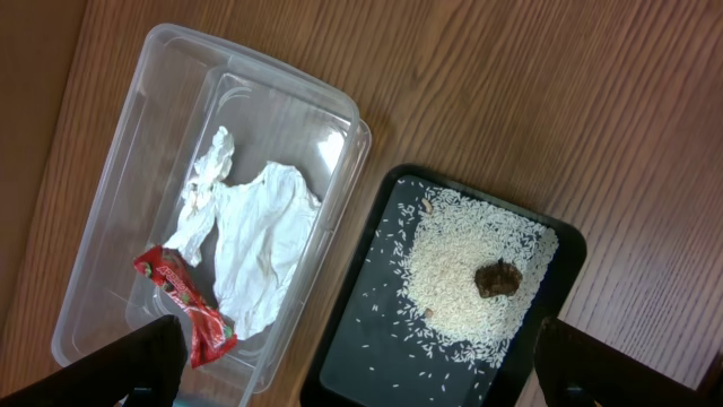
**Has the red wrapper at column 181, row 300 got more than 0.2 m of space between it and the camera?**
Yep

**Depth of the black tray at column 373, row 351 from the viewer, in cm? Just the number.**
39

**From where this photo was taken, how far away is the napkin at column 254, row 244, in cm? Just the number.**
39

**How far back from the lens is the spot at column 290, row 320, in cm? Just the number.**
40

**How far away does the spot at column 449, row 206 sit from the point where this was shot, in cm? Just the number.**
37

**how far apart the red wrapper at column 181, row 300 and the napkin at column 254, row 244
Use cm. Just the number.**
9

